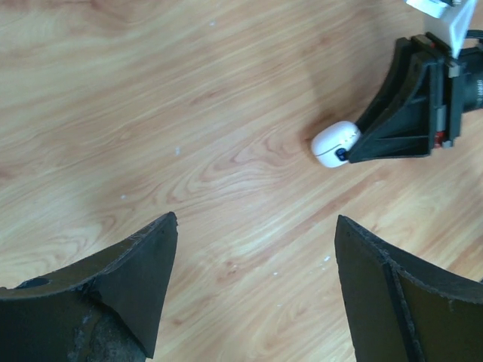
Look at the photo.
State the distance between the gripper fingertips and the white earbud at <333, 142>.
21.6 cm

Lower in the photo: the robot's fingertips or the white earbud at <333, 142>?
the robot's fingertips

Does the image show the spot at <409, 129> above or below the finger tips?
above

